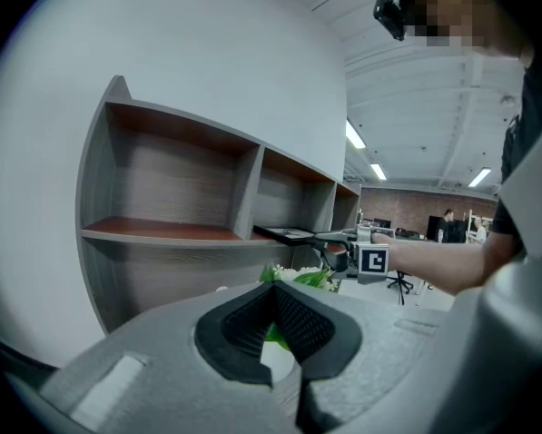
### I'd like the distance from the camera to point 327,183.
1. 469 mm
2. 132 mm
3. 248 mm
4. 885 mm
1.

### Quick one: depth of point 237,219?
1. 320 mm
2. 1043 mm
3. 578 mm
1.

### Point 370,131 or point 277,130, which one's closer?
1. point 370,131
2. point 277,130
2.

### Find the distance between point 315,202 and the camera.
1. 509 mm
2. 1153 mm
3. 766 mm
1.

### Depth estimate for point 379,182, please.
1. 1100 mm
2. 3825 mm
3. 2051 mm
2.

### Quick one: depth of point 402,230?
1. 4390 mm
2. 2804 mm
2.

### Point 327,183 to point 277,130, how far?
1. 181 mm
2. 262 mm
2.

